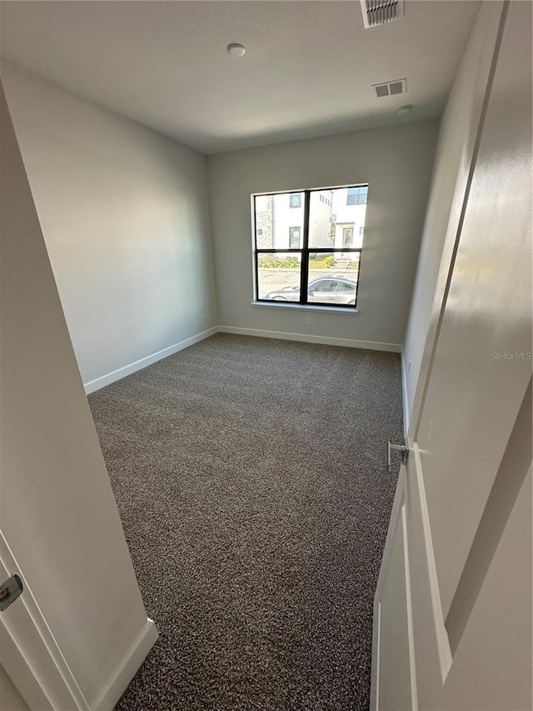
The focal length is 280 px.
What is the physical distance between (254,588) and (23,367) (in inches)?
53.9

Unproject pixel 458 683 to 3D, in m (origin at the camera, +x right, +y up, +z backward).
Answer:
(0.24, -0.41, -0.35)

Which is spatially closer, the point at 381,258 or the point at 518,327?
the point at 518,327

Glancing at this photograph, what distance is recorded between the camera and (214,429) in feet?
8.15

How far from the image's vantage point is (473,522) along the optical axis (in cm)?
37

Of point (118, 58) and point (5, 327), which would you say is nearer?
point (5, 327)

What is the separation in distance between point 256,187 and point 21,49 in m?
2.72

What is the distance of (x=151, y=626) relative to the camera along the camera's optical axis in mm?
1122

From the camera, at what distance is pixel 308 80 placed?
2375 millimetres

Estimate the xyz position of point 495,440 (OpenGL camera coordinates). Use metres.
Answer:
(0.28, -0.10, -0.34)

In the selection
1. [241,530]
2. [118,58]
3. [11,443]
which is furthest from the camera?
[118,58]

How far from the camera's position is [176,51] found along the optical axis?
6.58ft

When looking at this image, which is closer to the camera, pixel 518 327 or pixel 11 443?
pixel 518 327

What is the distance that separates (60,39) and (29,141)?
2.67ft

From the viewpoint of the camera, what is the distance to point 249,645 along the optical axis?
1.14m

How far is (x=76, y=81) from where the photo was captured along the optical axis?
2375mm

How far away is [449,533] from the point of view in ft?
1.47

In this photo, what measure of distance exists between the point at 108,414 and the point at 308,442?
192 centimetres

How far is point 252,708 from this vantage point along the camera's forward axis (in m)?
0.99

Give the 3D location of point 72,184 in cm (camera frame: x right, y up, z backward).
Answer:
(-186, 164, -271)

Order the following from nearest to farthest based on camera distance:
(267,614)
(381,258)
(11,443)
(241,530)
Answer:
(11,443), (267,614), (241,530), (381,258)

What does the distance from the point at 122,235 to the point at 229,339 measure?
2.19 m

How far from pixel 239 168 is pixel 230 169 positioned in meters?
0.15
